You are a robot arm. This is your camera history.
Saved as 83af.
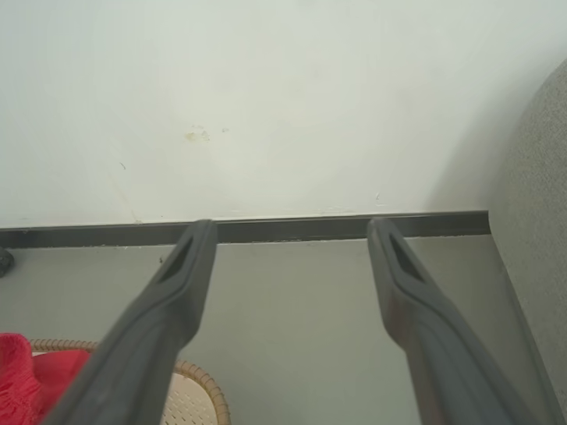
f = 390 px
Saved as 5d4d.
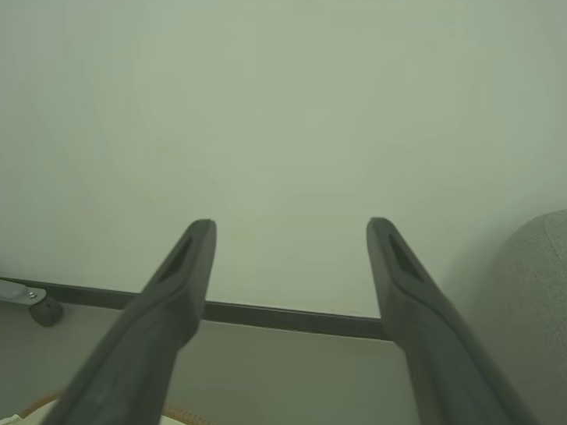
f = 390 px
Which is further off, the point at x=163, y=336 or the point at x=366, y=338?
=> My answer is the point at x=366, y=338.
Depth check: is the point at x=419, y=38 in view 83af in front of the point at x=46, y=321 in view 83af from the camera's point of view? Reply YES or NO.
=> YES
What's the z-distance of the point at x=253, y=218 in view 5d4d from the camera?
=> Roughly 24.2 inches.
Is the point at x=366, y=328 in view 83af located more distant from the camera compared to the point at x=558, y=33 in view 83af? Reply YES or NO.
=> YES
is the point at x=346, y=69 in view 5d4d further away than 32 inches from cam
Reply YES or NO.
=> NO
